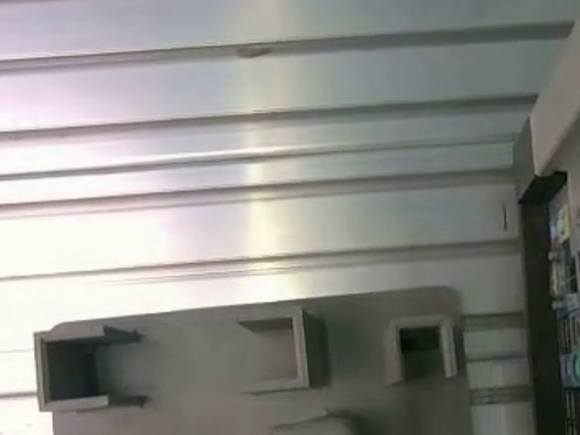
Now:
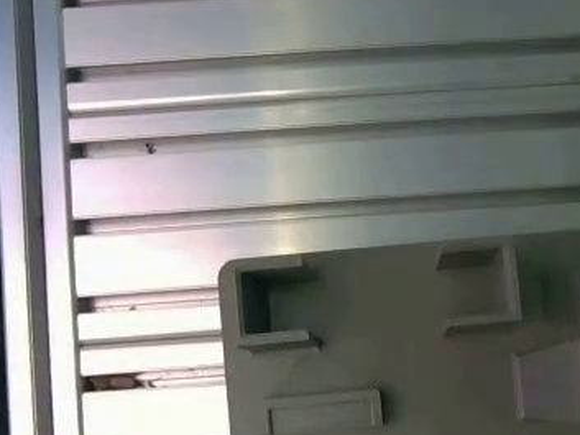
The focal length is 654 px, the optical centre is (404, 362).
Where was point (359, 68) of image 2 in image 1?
[185, 137]
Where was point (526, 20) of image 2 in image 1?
[345, 89]
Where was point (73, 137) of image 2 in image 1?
out of view
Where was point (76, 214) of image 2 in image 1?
out of view
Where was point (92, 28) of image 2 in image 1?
out of view
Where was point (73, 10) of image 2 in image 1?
out of view
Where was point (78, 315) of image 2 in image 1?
out of view
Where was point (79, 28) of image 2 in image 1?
out of view
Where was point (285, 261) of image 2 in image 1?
[88, 331]
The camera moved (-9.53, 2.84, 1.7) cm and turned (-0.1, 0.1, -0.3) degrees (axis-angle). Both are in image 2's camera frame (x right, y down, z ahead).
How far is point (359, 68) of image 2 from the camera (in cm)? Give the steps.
In image 1: (185, 137)
Lens distortion: small
With the camera's turn undone = (185, 137) rotated by (0.1, -0.1, 0.3) degrees = (185, 134)
Disparity in x = 185 - 359 = -174 px
Pixels from centre = 185 - 404 = -219 px
Depth = (focal length × move right - pixels from centre × move ahead) / disparity = (654 × (-9.53) - (-219) × 1.7) / (-174) = (-6232.62 - (-372.3)) / (-174) = -5860.32 / (-174) = 33.7 cm
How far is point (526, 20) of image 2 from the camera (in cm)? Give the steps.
In image 1: (345, 89)
Lens distortion: small
With the camera's turn undone = (345, 89) rotated by (0.1, -0.1, 0.3) degrees = (345, 87)
Disparity in x = 345 - 526 = -181 px
Pixels from centre = 345 - 404 = -59 px
Depth = (focal length × move right - pixels from centre × move ahead) / disparity = (654 × (-9.53) - (-59) × 1.7) / (-181) = (-6232.62 - (-100.3)) / (-181) = -6132.32 / (-181) = 33.9 cm
